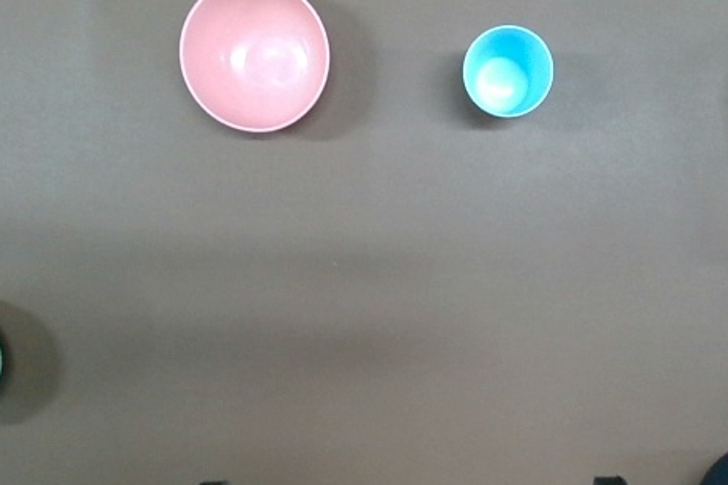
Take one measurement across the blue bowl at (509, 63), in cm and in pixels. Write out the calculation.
True span ≈ 8.5 cm
Edges: (508, 25), (508, 117)
Span in the image = 117 - 25 = 92 px
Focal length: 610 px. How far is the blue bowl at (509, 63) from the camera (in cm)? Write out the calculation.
Depth = focal length · true span / span in the image = 610 · 8.5 / 92 = 56.4 cm
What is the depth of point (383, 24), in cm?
58.6
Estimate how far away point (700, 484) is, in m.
0.650
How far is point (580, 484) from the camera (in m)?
0.651
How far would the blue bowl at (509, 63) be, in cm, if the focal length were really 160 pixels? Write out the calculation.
Depth = focal length · true span / span in the image = 160 · 8.5 / 92 = 14.8 cm
